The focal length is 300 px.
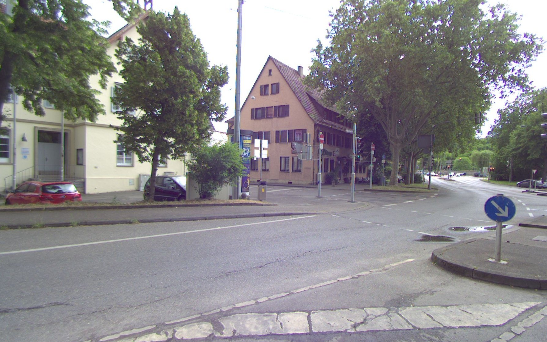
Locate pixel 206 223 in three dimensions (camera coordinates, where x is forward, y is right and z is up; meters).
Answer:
(8.27, -1.83, -1.37)

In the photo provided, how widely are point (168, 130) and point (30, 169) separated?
15734 millimetres

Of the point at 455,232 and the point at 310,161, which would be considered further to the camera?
the point at 310,161

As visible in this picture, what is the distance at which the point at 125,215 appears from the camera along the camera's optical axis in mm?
8362

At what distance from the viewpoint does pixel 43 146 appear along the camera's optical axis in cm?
2170

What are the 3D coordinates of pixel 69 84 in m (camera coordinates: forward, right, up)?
(12.74, -8.47, 3.44)

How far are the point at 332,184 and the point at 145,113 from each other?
21068mm

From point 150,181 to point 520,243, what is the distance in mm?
11394

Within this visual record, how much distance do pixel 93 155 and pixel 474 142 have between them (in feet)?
181

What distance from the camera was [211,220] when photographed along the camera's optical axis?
28.5ft

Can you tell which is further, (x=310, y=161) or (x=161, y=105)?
(x=310, y=161)

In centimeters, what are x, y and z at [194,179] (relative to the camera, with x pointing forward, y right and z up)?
(1366, -358, -36)

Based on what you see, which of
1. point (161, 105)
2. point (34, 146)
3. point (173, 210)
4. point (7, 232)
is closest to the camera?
point (7, 232)

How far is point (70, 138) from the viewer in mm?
22127

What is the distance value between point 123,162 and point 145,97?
549 inches

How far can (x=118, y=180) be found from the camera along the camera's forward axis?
22175 millimetres

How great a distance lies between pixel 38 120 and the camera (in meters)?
20.7

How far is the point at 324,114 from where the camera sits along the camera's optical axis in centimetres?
3680

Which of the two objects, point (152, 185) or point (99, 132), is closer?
point (152, 185)

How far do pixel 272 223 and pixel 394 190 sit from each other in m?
19.2

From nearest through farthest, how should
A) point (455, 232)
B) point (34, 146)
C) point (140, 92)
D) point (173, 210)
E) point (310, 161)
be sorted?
point (455, 232)
point (173, 210)
point (140, 92)
point (34, 146)
point (310, 161)

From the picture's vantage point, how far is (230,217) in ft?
30.0

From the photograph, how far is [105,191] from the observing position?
838 inches
